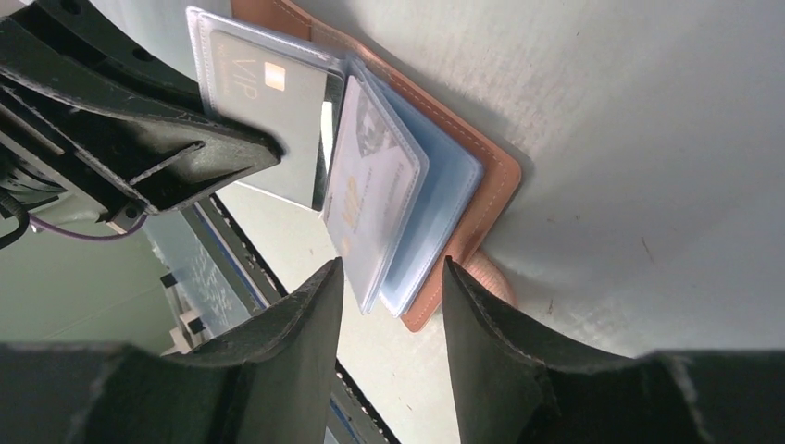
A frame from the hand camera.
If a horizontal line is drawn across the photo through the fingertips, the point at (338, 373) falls below it.
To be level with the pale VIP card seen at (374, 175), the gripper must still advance 2.6 centimetres.
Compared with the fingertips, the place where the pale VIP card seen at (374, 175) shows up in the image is higher.
